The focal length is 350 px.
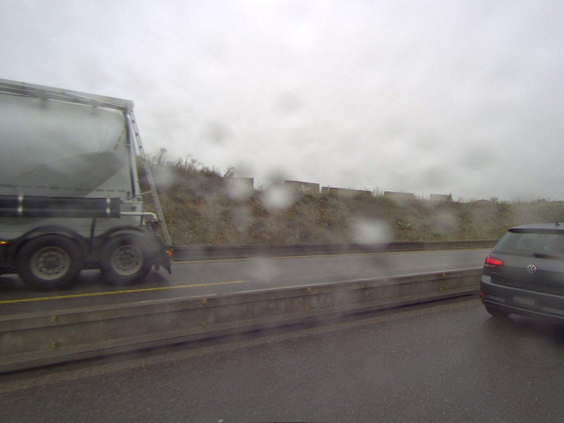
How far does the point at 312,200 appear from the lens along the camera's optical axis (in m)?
23.3

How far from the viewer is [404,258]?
12.2 m

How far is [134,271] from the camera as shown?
24.6 ft

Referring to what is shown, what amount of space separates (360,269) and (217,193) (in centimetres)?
1192

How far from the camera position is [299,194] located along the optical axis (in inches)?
906

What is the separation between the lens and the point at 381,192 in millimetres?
27599

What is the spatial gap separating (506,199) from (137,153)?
143 ft

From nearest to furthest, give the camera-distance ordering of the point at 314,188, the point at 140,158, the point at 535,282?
the point at 535,282 → the point at 140,158 → the point at 314,188

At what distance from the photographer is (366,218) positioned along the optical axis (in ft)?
77.8

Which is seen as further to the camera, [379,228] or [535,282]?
[379,228]

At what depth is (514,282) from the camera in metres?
4.01

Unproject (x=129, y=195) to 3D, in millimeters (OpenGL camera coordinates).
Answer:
(-3319, 329, -7657)

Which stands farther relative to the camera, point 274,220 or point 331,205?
point 331,205

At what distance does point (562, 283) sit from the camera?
3686mm

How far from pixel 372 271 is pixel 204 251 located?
4.36 meters

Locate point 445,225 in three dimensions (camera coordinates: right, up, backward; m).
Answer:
(13.21, -1.08, -27.63)

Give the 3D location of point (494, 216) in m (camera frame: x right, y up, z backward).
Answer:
(21.81, -0.53, -35.02)

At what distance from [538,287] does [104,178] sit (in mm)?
7452

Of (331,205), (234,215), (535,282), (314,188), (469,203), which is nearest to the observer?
(535,282)

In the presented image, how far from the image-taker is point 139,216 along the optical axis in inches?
312

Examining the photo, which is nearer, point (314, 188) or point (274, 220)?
point (274, 220)

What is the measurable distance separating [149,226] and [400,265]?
282 inches

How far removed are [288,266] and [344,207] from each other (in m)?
15.0
